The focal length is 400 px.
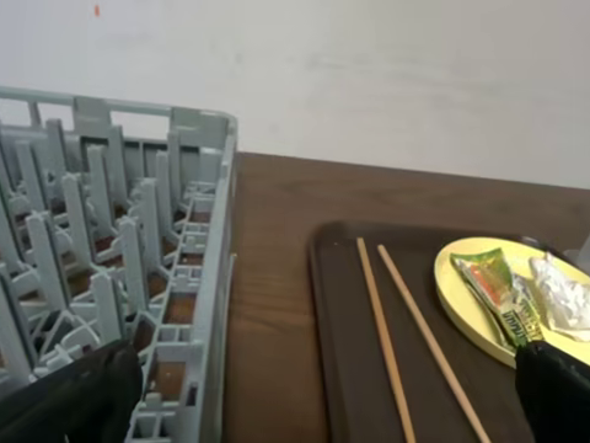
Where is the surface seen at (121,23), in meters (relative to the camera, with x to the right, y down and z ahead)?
(-0.217, -0.248, 0.516)

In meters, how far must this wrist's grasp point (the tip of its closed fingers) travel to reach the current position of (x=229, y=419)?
0.186

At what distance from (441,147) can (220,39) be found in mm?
358

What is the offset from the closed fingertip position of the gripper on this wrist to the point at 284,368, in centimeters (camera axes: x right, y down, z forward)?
(-1.4, 7.1, 19.2)

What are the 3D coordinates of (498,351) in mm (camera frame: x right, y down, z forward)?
(162, 103, 304)

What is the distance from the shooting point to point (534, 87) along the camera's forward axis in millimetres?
567

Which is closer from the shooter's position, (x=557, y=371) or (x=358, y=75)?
(x=557, y=371)

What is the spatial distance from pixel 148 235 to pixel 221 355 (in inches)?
5.37

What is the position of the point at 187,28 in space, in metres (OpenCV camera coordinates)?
(-0.136, -0.246, 0.520)

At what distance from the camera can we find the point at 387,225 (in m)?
0.444

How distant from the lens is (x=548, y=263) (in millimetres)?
360

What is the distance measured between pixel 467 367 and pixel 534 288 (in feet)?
0.424

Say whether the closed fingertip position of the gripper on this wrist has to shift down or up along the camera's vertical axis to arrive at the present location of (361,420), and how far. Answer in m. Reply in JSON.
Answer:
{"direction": "down", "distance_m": 0.095}

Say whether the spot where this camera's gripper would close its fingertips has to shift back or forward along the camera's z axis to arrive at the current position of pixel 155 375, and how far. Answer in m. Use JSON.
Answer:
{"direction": "forward", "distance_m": 0.167}

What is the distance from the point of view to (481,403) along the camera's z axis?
10.73 inches

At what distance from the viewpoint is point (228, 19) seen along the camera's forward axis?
0.515 metres

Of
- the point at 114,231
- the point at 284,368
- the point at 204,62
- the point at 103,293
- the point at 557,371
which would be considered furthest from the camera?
the point at 204,62

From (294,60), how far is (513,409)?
470 millimetres

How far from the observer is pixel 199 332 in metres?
0.175

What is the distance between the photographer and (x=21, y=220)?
39.1 cm

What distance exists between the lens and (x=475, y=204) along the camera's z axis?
0.550 meters

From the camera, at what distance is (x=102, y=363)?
0.082m

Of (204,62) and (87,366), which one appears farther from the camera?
(204,62)

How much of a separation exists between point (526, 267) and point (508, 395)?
178mm

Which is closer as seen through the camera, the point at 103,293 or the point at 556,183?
the point at 103,293

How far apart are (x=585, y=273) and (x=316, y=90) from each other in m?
0.407

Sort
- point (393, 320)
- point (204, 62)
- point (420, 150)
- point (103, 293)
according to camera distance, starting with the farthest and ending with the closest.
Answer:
point (420, 150)
point (204, 62)
point (393, 320)
point (103, 293)
